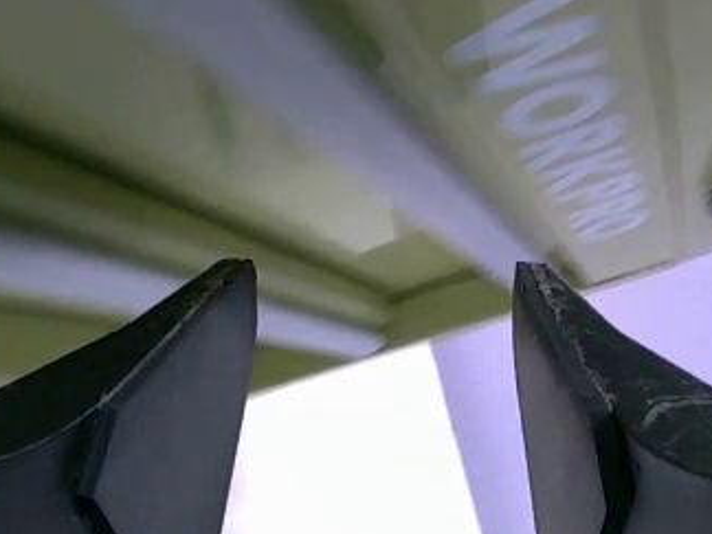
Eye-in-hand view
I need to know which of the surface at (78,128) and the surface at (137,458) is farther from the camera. surface at (78,128)
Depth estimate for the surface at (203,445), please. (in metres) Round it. 0.12
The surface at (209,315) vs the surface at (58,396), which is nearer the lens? surface at (58,396)
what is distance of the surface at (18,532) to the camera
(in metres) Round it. 0.07
